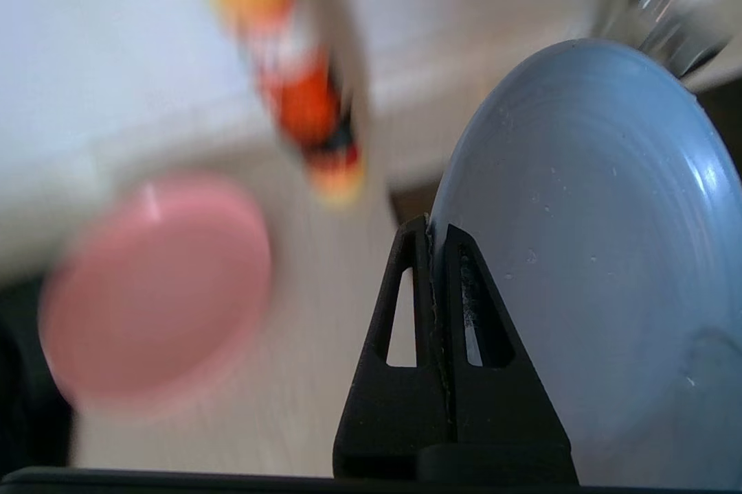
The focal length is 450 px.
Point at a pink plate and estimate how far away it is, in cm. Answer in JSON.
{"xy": [152, 289], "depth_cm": 40.8}
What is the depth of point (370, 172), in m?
0.426
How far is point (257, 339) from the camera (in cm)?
36.0
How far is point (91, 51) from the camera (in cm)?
37.9
